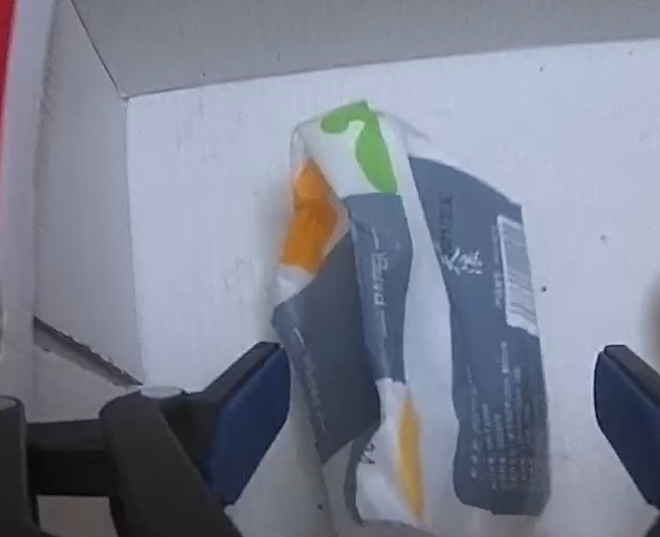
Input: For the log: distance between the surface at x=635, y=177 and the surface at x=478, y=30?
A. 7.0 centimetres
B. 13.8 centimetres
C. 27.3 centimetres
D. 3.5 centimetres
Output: A
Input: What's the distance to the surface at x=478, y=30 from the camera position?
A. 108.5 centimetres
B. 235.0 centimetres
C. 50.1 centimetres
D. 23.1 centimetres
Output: D
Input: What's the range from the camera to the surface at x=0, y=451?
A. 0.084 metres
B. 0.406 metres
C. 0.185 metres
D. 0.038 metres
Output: A
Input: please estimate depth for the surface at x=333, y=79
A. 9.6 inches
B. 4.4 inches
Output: A
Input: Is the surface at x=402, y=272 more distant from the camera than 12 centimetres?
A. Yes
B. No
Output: A
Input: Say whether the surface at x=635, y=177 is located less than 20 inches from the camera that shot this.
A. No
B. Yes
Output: B
